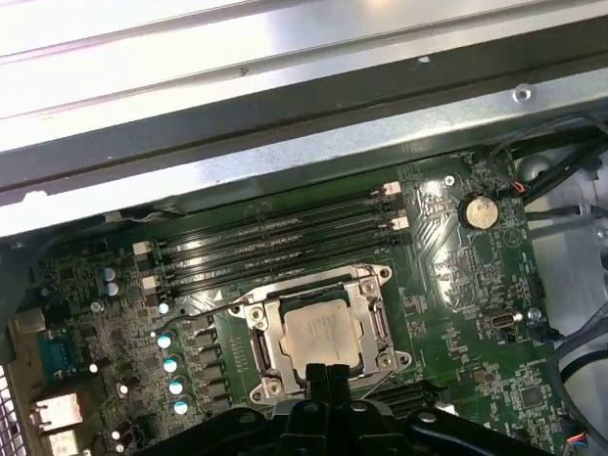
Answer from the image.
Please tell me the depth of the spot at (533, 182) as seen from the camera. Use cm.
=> The z-distance from the camera to the spot at (533, 182) is 25.2 cm.
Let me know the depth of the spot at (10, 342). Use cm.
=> The distance from the camera to the spot at (10, 342) is 20.3 cm.
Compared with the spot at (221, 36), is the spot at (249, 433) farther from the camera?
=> no
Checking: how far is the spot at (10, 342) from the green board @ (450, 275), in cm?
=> The Euclidean distance from the spot at (10, 342) to the green board @ (450, 275) measures 25.3 cm.
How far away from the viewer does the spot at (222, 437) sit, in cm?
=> Along the camera's viewing axis, the spot at (222, 437) is 10.1 cm out.
